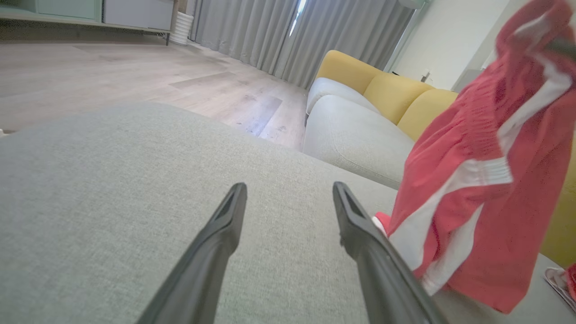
1. what is distance of the surface at x=382, y=282 to the camera
In metres, please.
0.06
2. So is the surface at x=204, y=237 further from the camera than 0.1 metres, would you say? Write 1 for yes and 0 for no.
0
3. Which of these two is further from the camera: the surface at x=389, y=32, the surface at x=239, y=156?
surface at x=389, y=32
4. The surface at x=168, y=71 is how far from the camera (metres)?
1.72
5. Need depth of the surface at x=376, y=61 from the camera. In metres, please.
3.25
6. I want to know how far the surface at x=267, y=102 is from the camera. In metres, please.
2.04
7. If you measured straight from the surface at x=382, y=282 to the surface at x=168, y=71 with a ruler, what would you get (metres)?
2.10
8. dist the surface at x=204, y=237 to the surface at x=267, y=102 (metres)?
2.08
